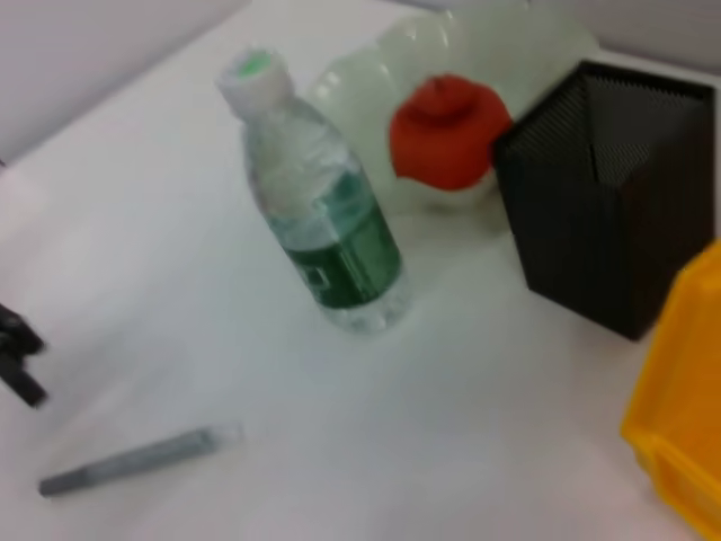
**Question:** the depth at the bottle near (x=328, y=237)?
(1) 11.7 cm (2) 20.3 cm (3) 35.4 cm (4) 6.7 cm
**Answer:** (3) 35.4 cm

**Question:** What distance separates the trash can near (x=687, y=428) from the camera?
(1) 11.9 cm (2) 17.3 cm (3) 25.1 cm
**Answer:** (3) 25.1 cm

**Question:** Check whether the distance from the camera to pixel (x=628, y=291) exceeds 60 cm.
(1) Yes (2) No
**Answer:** (2) No

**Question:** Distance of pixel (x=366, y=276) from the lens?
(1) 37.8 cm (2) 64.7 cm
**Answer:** (1) 37.8 cm

